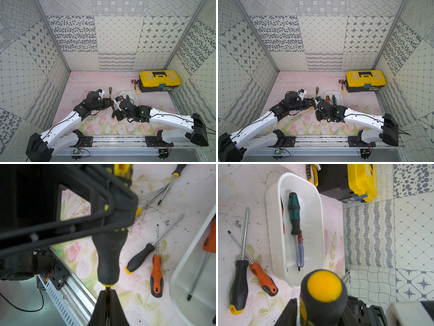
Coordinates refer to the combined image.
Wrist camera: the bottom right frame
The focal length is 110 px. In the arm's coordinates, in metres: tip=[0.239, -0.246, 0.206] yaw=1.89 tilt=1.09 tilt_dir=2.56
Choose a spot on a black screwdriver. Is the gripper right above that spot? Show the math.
Black screwdriver: pixel (239, 282)
Where the gripper would land: (228, 278)
Error right in the picture ≈ 0.010 m
Error up in the picture ≈ -0.005 m
Picture right, in the arm's axes = (cos(yaw), sin(yaw)) = (cos(1.89), sin(1.89)) = (-0.314, 0.949)
Picture up, in the arm's axes = (-sin(yaw), cos(yaw)) = (-0.949, -0.314)
Move = error right × picture right + error up × picture up = 0.010 × (-0.314, 0.949) + (-0.005) × (-0.949, -0.314) = (0.002, 0.011) m
Target = tip + move = (0.239, -0.246) + (0.002, 0.011) = (0.241, -0.235) m
Length of the move = √(0.002² + 0.011²) = 0.011 m
Lined up (within 0.02 m)? 0.011 < 0.02, so yes
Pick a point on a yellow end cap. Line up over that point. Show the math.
Yellow end cap: pixel (324, 285)
Where the gripper would land: (228, 278)
Error right in the picture ≈ -0.030 m, after correcting for the viewing angle (in raw pixels, the point is right of the landing spot)
Error up in the picture ≈ 0.025 m, after correcting for the viewing angle (in raw pixels, the point is below the landing spot)
Picture right, in the arm's axes = (cos(yaw), sin(yaw)) = (cos(1.89), sin(1.89)) = (-0.314, 0.949)
Picture up, in the arm's axes = (-sin(yaw), cos(yaw)) = (-0.949, -0.314)
Move = error right × picture right + error up × picture up = -0.030 × (-0.314, 0.949) + 0.025 × (-0.949, -0.314) = (-0.014, -0.036) m
Target = tip + move = (0.239, -0.246) + (-0.014, -0.036) = (0.225, -0.282) m
Length of the move = √((-0.014)² + (-0.036)²) = 0.039 m
Lined up already (within 0.02 m)? 0.039 ≥ 0.02, so no
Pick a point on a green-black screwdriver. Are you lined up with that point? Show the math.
Green-black screwdriver: pixel (294, 213)
Where the gripper would land: (228, 278)
Error right in the picture ≈ 0.125 m
Error up in the picture ≈ 0.144 m
Picture right, in the arm's axes = (cos(yaw), sin(yaw)) = (cos(1.89), sin(1.89)) = (-0.314, 0.949)
Picture up, in the arm's axes = (-sin(yaw), cos(yaw)) = (-0.949, -0.314)
Move = error right × picture right + error up × picture up = 0.125 × (-0.314, 0.949) + 0.144 × (-0.949, -0.314) = (-0.176, 0.073) m
Target = tip + move = (0.239, -0.246) + (-0.176, 0.073) = (0.063, -0.173) m
Length of the move = √((-0.176)² + 0.073²) = 0.191 m
Lined up (within 0.02 m)? 0.191 ≥ 0.02, so no
